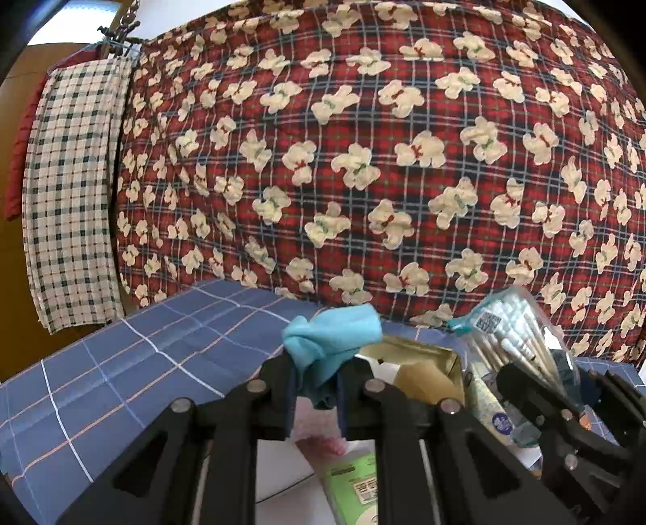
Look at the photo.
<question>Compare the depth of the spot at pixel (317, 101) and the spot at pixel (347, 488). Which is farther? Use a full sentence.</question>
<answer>Of the spot at pixel (317, 101) and the spot at pixel (347, 488), the camera is farther from the spot at pixel (317, 101).</answer>
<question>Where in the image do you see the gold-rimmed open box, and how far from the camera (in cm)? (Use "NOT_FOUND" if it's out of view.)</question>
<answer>(427, 363), 22.4 centimeters</answer>
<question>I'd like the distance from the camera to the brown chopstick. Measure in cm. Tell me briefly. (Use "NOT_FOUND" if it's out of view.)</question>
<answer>NOT_FOUND</answer>
